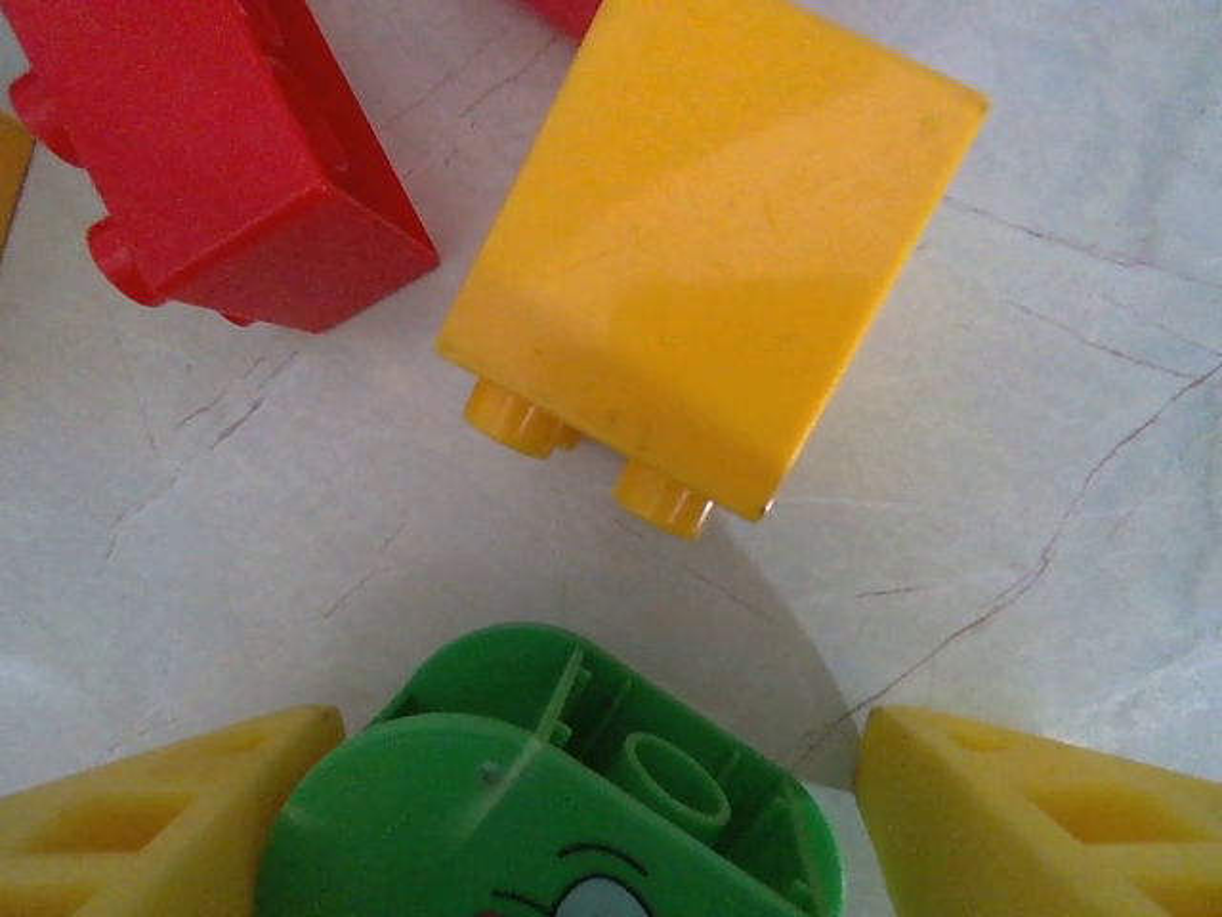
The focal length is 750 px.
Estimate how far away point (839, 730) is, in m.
0.093
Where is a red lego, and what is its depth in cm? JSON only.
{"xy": [230, 153], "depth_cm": 6.4}
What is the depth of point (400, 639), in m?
0.099
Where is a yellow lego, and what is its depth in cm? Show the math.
Position in the image: (707, 249)
Opposite edges: (528, 154), (863, 334)
Size in the image = √((863 − 528)² + (334 − 154)²) = 380 px
Physical size ≈ 3.1 cm
Depth = focal length × physical size / size in the image = 750 × 3.1 / 380 = 6.1 cm
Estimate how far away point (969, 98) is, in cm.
5.8
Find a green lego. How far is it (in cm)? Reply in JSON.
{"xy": [554, 822], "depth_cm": 6.2}
